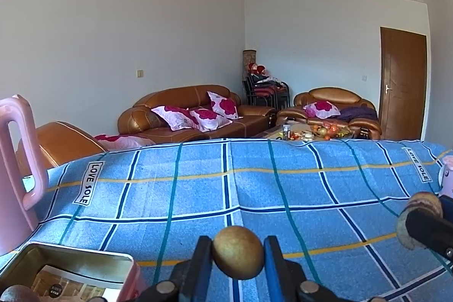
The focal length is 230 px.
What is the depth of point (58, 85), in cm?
155.5
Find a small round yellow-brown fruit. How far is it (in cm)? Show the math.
Pixel: (236, 247)
Edges: (238, 226), (238, 279)
Size in the image = 279 - 226 = 53 px
Real size: about 2.7 cm
Depth = focal length * real size / size in the image = 230 * 2.7 / 53 = 11.7 cm
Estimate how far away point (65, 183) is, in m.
0.34
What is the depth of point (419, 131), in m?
3.18
